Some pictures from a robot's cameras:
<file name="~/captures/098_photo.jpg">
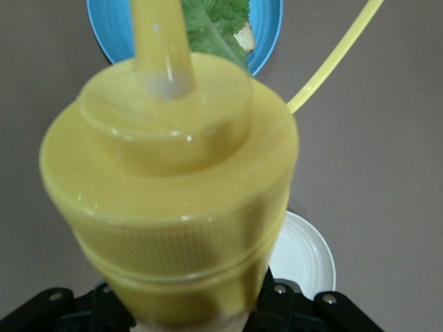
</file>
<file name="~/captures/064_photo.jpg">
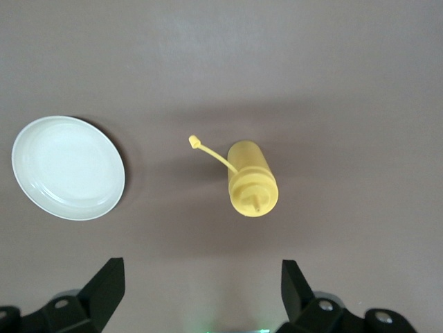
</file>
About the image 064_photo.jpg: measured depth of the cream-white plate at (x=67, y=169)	497 millimeters
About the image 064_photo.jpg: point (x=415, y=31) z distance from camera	422 millimeters
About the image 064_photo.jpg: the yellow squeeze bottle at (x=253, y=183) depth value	332 millimeters
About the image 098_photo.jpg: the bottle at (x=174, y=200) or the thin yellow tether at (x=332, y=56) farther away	the thin yellow tether
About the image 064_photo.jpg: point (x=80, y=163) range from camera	494 millimeters
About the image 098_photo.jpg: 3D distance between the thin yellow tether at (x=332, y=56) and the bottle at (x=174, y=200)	326 millimeters
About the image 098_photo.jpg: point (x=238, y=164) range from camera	102 millimeters
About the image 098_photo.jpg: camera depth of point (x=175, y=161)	84 millimeters
